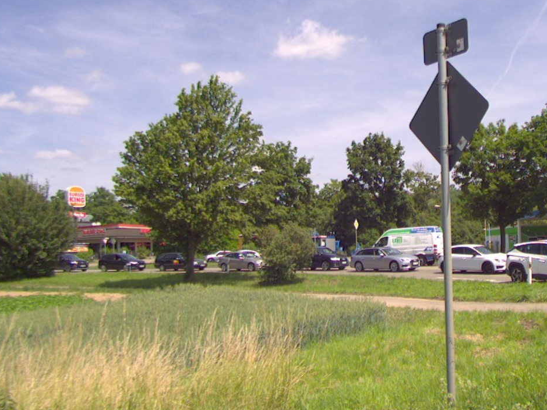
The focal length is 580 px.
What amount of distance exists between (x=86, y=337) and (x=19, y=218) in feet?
93.6

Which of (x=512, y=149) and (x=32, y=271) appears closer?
(x=32, y=271)

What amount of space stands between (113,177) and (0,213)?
1155cm

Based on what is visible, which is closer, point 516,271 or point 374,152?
point 516,271

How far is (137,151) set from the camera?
32754mm

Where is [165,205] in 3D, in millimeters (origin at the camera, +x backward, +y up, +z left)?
(-30344, -74, 5368)

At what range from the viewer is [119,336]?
1197 cm

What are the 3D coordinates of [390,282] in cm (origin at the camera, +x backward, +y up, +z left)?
(-2527, -335, -521)

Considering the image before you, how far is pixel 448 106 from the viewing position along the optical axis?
13.8 ft

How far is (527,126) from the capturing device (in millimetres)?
46913

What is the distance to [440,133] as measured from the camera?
4.27m

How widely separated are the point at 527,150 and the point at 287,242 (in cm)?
2474

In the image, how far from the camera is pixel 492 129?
4987 centimetres

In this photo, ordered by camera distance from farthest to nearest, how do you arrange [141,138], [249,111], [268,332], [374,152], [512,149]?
1. [374,152]
2. [512,149]
3. [249,111]
4. [141,138]
5. [268,332]

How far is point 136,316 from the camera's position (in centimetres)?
1625

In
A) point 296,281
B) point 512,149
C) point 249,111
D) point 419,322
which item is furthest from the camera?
point 512,149

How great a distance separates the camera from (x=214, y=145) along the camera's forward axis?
1242 inches

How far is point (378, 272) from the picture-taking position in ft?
108

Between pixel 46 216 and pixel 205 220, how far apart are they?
14.3m

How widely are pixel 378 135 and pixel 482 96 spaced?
4958 cm

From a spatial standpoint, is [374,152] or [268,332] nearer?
[268,332]

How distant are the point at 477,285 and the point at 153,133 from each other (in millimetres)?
19984

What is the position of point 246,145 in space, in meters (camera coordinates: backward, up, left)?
(-34.95, 3.34, 1.53)
